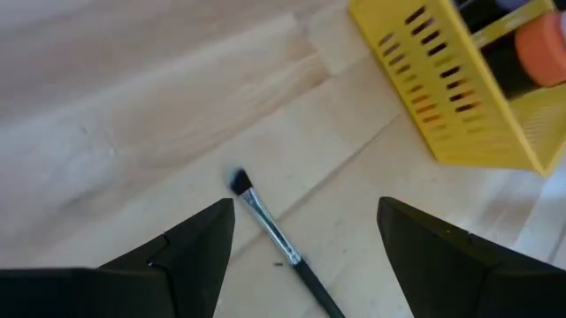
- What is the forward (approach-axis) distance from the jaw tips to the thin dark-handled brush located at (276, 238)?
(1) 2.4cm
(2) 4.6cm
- (1)
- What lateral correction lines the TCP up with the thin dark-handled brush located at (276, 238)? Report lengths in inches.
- Left 0.6in
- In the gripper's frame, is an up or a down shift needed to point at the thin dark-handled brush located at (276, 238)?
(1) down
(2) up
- (1)
